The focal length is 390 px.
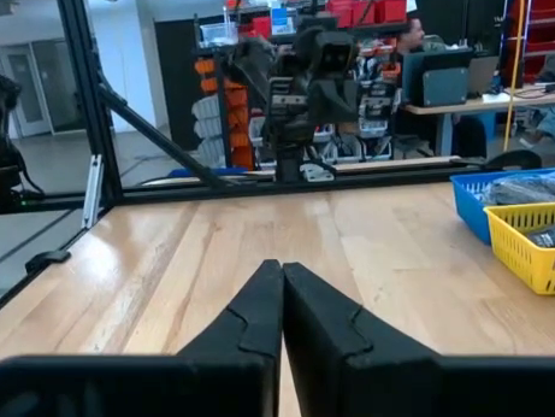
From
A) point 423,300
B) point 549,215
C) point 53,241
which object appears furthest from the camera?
point 53,241

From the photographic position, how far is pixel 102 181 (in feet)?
2.381

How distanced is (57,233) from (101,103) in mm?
254

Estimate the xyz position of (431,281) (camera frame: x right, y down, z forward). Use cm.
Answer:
(16.4, 7.8, 43.8)

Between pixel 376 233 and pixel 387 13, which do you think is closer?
pixel 376 233

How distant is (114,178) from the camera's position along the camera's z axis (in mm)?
741

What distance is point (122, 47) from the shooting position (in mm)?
4014

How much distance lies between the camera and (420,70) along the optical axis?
222.6 centimetres

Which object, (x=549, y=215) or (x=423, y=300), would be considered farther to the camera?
(x=549, y=215)

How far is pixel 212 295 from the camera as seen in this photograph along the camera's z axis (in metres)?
0.436

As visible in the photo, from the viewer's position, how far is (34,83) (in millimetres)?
3628

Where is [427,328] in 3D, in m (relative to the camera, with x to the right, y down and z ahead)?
(0.134, 0.107, 0.364)

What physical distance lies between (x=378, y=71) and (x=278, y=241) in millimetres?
1953

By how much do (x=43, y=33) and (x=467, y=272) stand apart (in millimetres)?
4400

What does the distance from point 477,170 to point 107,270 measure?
0.666 metres

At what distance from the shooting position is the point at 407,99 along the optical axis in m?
2.303

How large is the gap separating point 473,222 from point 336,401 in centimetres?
52.7

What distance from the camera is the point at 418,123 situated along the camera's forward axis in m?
2.424

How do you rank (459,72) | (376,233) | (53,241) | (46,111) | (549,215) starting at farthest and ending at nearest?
(46,111) > (459,72) > (53,241) > (376,233) > (549,215)

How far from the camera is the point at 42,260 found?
52.1 centimetres

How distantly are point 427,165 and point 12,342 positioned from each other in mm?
740

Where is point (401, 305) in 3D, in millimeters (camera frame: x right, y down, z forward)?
(121, 96, 400)
